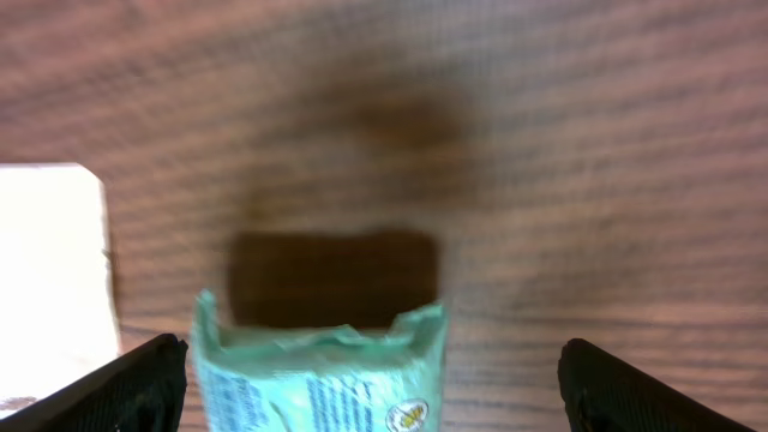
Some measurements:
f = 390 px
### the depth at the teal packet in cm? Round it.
9 centimeters.

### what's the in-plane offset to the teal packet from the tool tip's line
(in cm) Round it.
Left 1 centimeter; down 0 centimeters.

